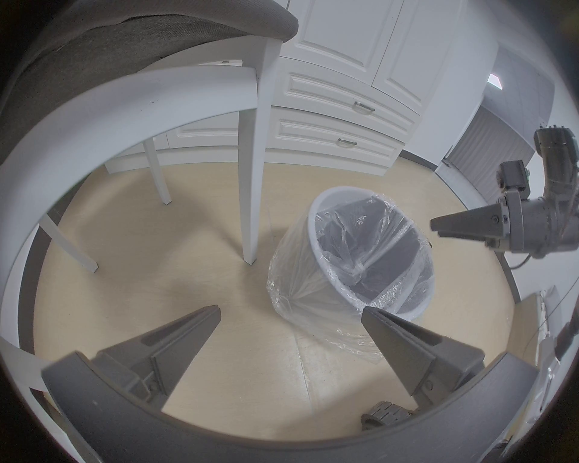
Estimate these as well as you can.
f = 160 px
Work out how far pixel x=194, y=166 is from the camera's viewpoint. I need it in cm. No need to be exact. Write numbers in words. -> Sixty centimetres.
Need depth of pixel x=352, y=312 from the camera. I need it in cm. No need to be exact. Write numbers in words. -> Fifteen centimetres.
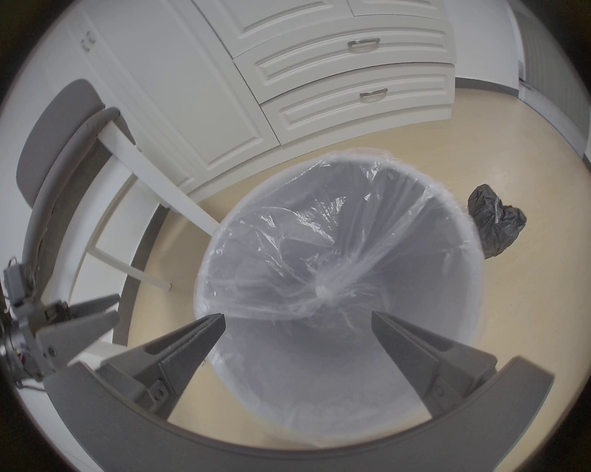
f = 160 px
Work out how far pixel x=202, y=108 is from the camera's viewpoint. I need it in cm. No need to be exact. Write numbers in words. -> Forty-two centimetres.
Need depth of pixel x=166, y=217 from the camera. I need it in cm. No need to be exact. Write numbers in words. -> Ninety-eight centimetres.
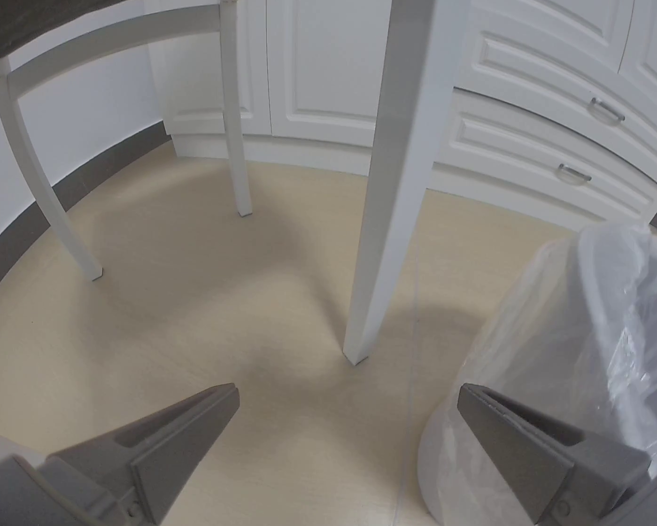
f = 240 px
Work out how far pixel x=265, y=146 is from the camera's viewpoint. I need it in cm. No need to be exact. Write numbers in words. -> Sixty-five centimetres.
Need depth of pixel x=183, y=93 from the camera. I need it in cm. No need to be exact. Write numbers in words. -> Fifty-seven centimetres.
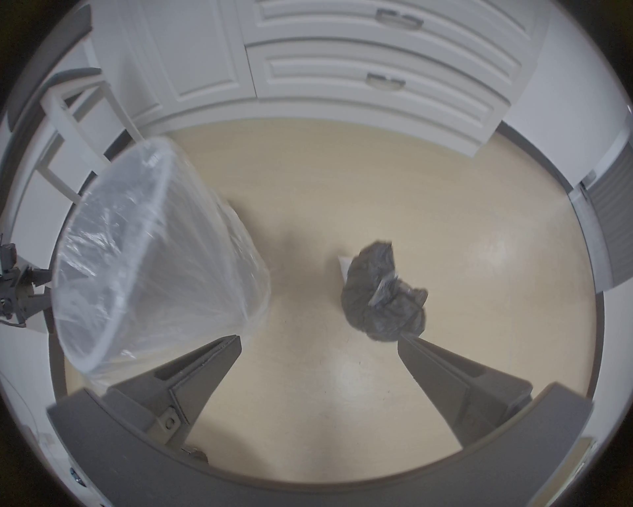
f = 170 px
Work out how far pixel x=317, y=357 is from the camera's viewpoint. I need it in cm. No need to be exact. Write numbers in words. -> Twenty-six centimetres.
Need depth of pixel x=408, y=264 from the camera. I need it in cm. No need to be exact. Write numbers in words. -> Thirty-one centimetres.
